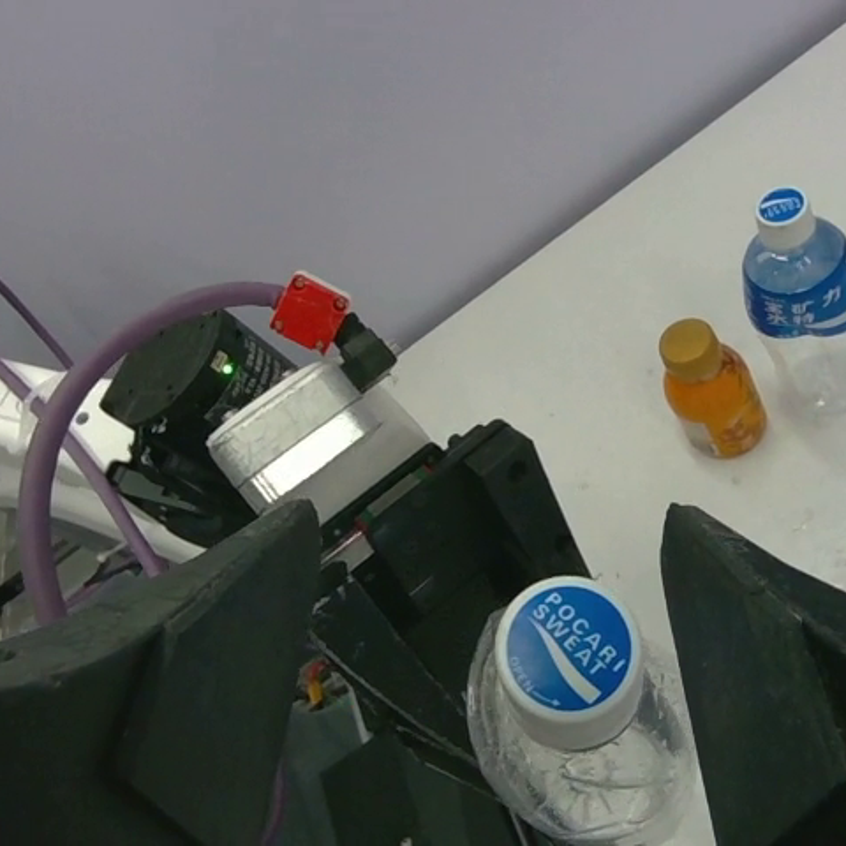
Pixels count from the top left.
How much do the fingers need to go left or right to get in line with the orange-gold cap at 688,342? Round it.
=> right by 13 centimeters
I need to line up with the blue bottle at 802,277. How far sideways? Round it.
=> right by 18 centimeters
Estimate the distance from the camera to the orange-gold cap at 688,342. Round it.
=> 53 centimeters
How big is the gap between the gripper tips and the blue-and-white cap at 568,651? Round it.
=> 3 centimeters
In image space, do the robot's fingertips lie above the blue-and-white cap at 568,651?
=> yes
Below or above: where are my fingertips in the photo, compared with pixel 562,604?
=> above
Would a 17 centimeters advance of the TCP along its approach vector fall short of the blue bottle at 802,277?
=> yes
